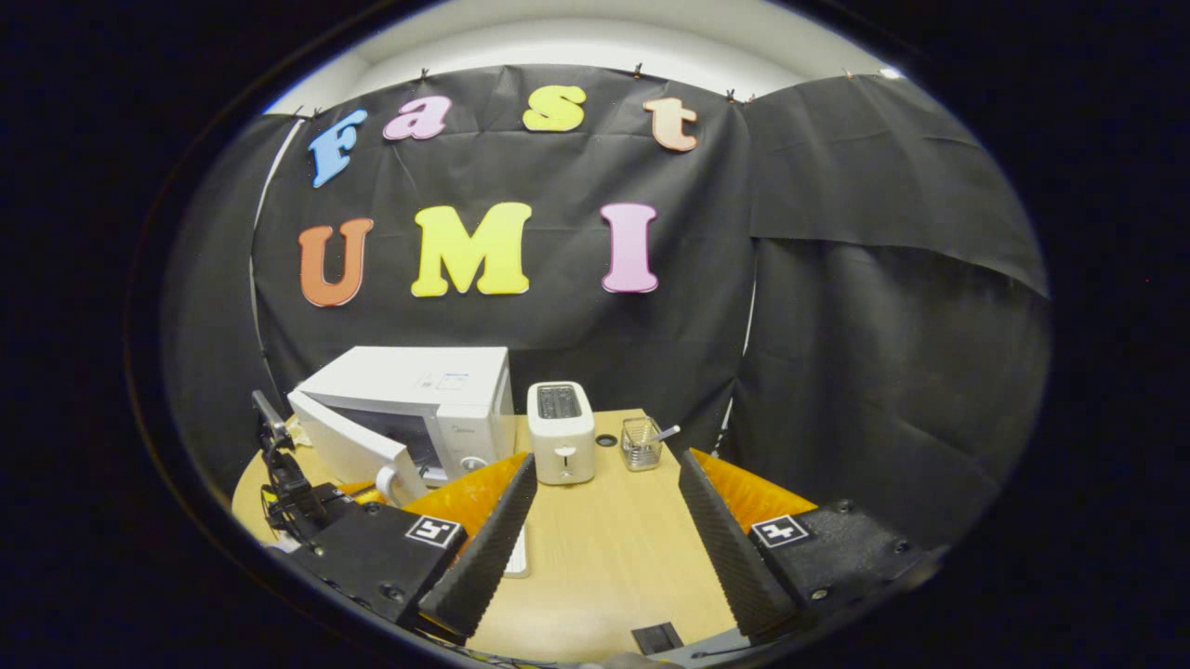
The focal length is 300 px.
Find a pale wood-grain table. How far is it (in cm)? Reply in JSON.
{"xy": [604, 557], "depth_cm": 36.1}
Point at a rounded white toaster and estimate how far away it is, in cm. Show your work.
Pixel: (561, 432)
Edges: (530, 435), (594, 431)
Apparent span = √((594 - 530)² + (435 - 431)²) = 64 px
Real span ≈ 11.8 cm
Depth = focal length × real span / apparent span = 300 × 11.8 / 64 = 55.3 cm
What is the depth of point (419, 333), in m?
0.775
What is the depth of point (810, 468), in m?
0.625
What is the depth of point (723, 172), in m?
0.767
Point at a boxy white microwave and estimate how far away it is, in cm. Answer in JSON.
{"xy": [423, 409], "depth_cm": 39.5}
